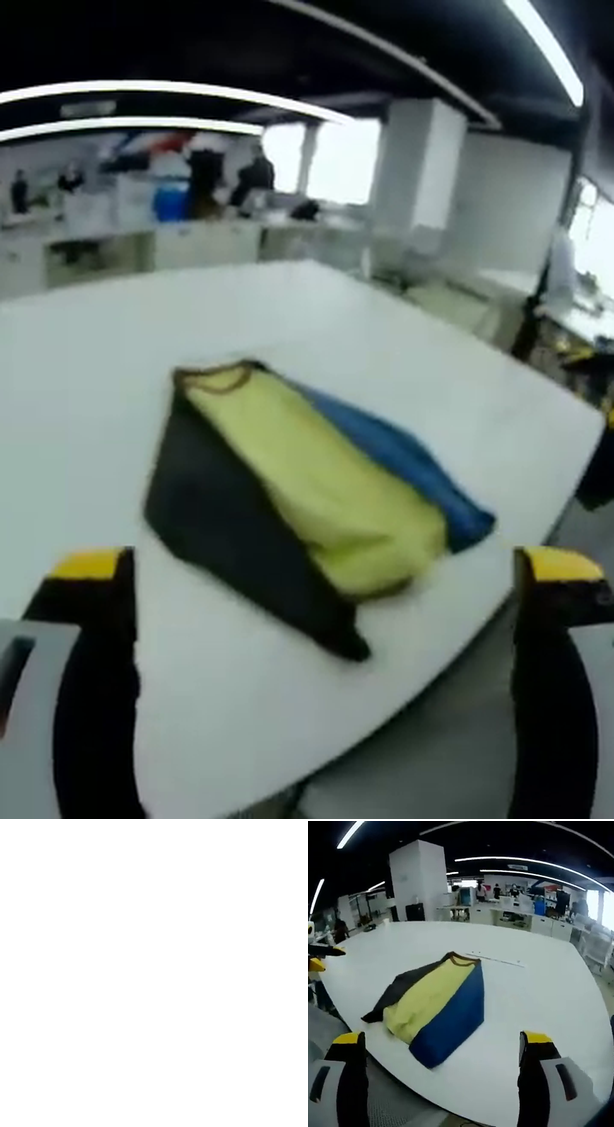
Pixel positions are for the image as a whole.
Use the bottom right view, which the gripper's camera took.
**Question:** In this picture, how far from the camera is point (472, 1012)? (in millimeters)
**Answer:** Approximately 344 millimeters

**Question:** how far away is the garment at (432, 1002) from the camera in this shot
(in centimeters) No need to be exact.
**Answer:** Approximately 38 centimeters

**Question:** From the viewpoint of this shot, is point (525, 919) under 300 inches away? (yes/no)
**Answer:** Yes

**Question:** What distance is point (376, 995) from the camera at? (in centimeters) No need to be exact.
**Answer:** Approximately 41 centimeters

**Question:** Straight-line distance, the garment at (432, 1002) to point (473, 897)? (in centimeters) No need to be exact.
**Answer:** Approximately 238 centimeters

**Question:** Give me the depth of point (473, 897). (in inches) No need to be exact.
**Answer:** Approximately 87 inches

